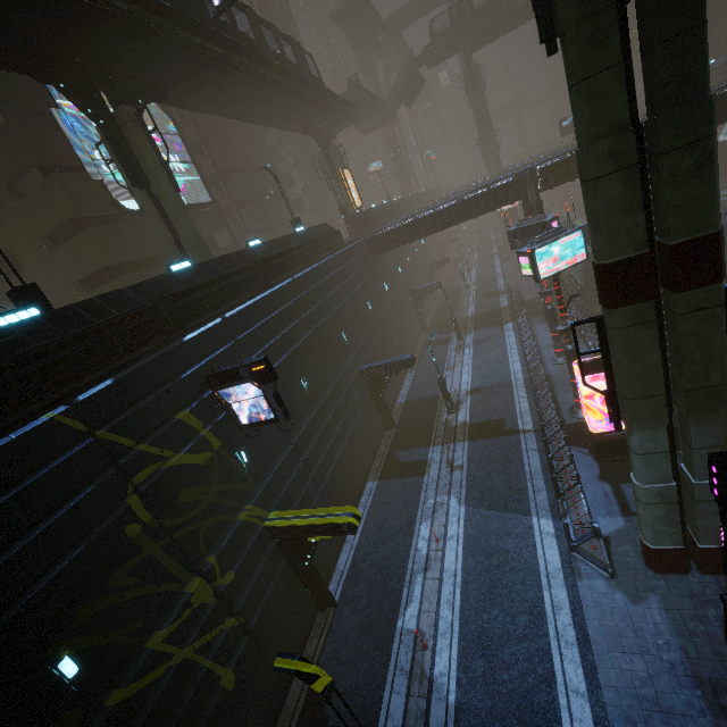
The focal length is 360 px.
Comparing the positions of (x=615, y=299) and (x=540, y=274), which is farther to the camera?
(x=540, y=274)

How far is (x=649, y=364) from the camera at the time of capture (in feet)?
28.6

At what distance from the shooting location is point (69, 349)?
939cm

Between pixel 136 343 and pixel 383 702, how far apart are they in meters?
13.4

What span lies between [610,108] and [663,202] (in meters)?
2.18

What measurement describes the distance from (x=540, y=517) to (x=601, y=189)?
12435 millimetres

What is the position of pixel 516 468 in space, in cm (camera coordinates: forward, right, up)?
(1753, 737, -507)

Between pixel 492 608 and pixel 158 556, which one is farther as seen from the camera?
pixel 492 608

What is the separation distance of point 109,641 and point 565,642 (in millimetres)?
12237

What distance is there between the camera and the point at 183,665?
31.3 ft

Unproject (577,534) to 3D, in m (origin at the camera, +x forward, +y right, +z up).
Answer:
(13.12, 7.73, -6.17)

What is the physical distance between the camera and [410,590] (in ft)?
46.3

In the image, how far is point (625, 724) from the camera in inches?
350

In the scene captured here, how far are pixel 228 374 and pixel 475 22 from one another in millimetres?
59981

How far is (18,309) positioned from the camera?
994cm

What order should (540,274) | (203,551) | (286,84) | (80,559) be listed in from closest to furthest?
(80,559)
(203,551)
(540,274)
(286,84)

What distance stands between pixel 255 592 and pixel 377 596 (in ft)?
16.4

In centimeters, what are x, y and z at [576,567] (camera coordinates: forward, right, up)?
(1252, 734, -702)

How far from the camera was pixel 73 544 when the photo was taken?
8.08 meters

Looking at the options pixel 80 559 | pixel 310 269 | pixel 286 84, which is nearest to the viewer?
pixel 80 559

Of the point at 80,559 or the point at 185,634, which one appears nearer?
the point at 80,559

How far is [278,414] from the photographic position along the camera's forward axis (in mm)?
11648

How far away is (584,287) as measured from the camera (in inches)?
1131
